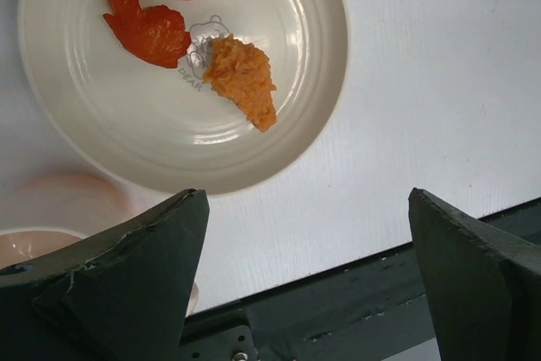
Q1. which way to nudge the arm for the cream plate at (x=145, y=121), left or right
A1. left

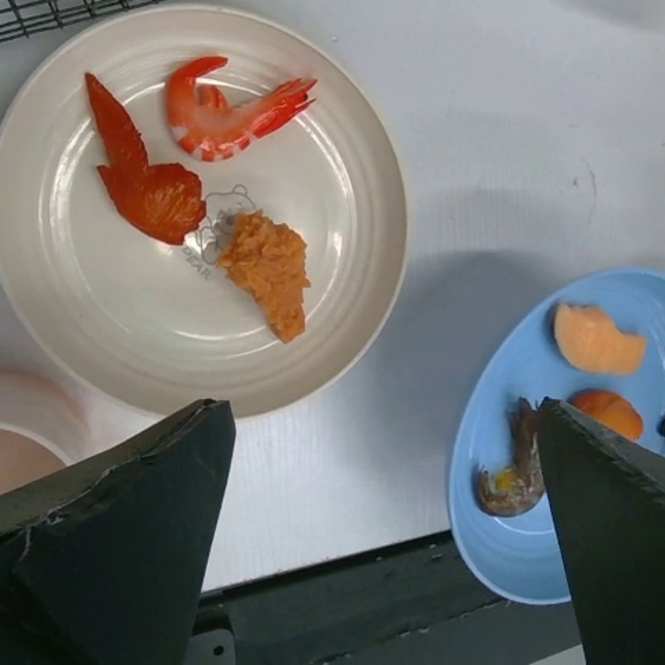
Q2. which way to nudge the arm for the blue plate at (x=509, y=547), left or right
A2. right

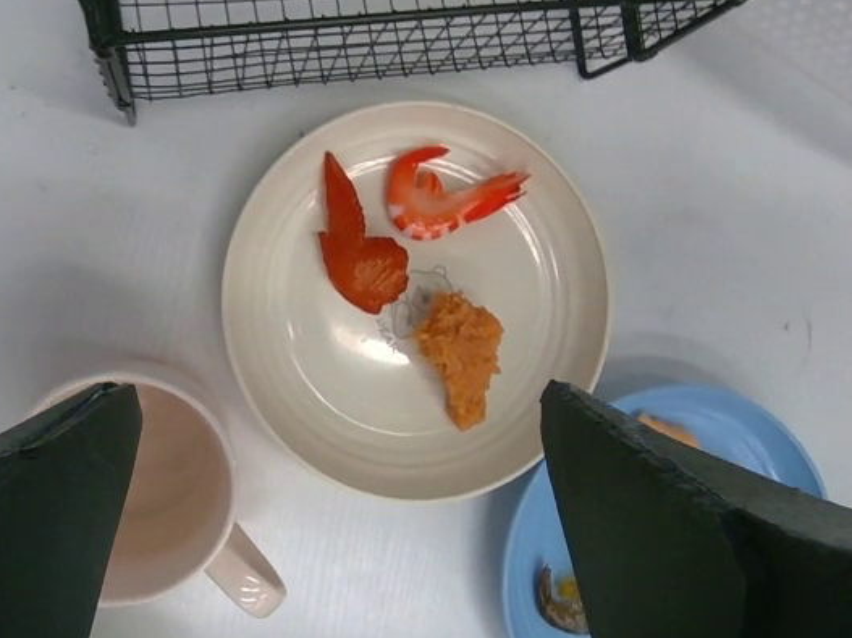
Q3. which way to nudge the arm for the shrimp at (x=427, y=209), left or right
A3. right

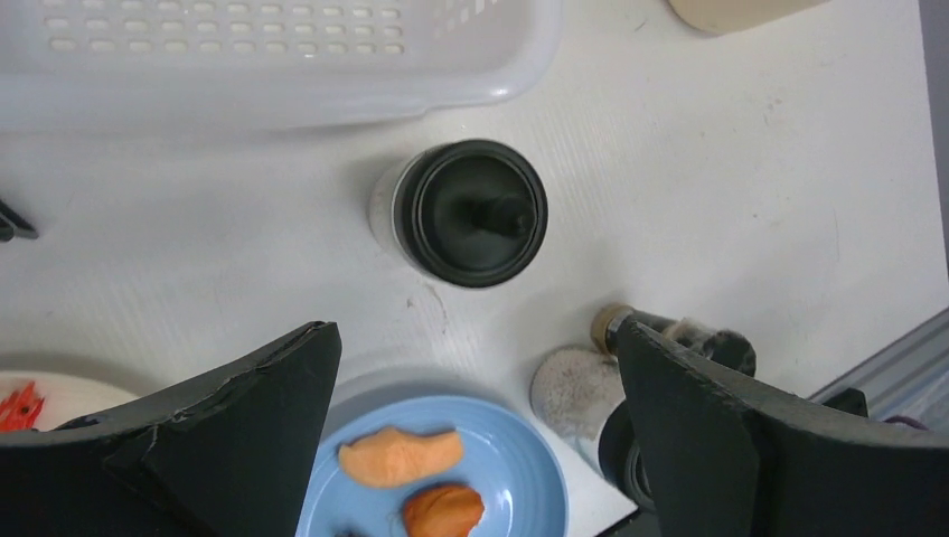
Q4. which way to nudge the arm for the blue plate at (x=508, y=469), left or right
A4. right

